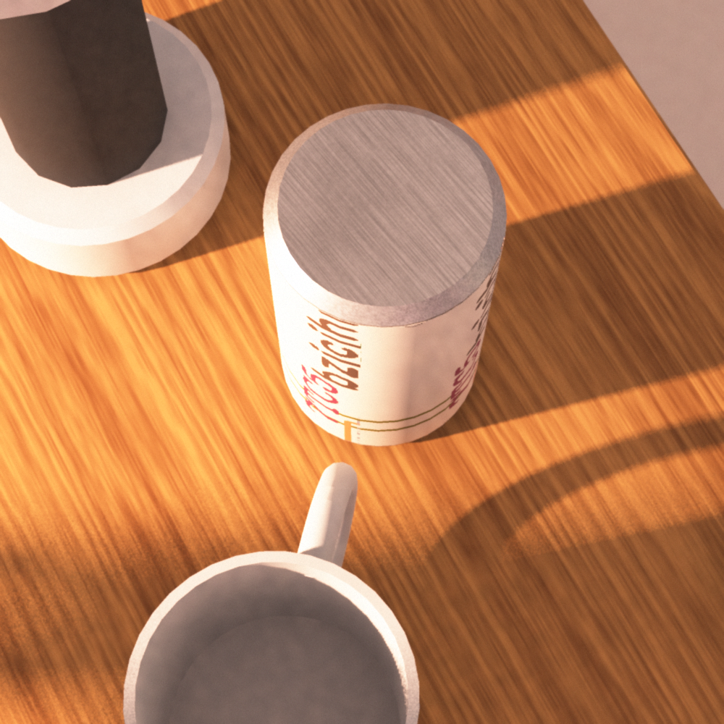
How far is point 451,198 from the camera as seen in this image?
43.4 centimetres

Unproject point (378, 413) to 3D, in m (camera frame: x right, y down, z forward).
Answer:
(0.005, 0.016, 0.498)

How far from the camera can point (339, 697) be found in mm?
507

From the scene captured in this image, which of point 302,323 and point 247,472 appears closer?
point 302,323

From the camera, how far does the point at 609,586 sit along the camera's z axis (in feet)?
1.715

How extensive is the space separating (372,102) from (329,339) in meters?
0.160

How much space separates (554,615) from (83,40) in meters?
0.232

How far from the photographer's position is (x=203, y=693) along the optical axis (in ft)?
1.664

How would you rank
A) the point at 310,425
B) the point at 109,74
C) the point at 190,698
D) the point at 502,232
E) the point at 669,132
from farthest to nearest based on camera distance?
1. the point at 669,132
2. the point at 310,425
3. the point at 190,698
4. the point at 109,74
5. the point at 502,232

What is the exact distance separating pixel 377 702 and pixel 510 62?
0.770 feet

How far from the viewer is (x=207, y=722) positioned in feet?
1.654

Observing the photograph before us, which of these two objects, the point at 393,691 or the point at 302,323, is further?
the point at 393,691

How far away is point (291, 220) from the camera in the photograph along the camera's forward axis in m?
0.432

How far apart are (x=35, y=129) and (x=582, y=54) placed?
0.206 meters

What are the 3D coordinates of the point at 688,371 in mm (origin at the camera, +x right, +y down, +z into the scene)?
(111, 3, 547)

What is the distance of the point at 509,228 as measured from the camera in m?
0.564

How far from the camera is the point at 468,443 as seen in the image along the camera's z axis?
53.8 cm
